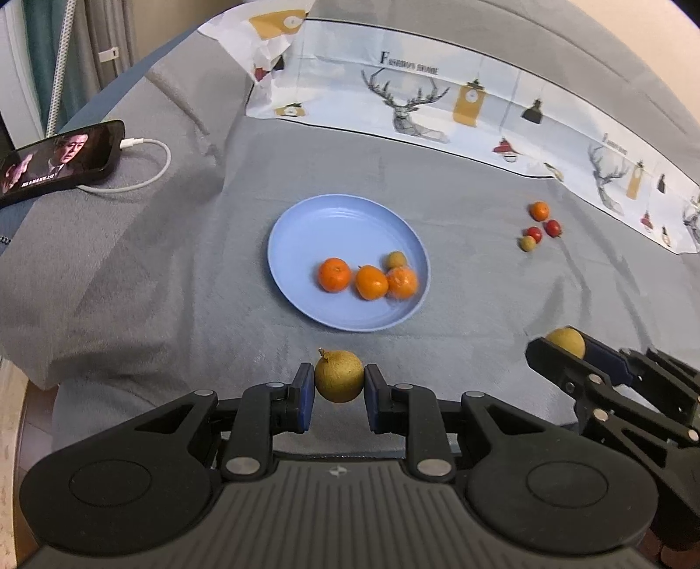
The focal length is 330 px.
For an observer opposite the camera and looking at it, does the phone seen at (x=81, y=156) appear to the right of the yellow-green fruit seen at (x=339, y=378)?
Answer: yes
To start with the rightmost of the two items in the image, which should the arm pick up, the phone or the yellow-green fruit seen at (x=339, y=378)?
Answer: the yellow-green fruit
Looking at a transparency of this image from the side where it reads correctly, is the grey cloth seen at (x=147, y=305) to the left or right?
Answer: left
